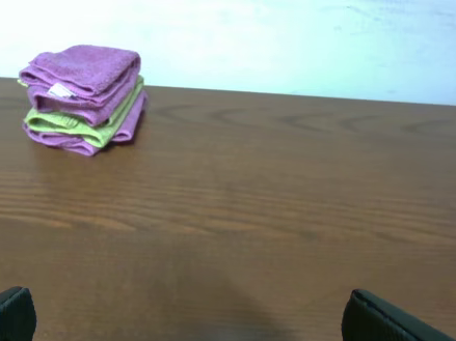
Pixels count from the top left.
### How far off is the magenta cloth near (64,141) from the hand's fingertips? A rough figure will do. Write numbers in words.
thirty-six centimetres

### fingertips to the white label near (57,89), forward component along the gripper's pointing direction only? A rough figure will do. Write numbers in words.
thirty centimetres

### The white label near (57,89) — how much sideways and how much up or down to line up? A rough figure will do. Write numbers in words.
left by fourteen centimetres, then up by one centimetre

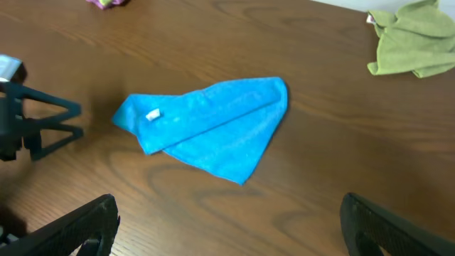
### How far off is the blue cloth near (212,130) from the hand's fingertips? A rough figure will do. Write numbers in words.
thirty-four centimetres

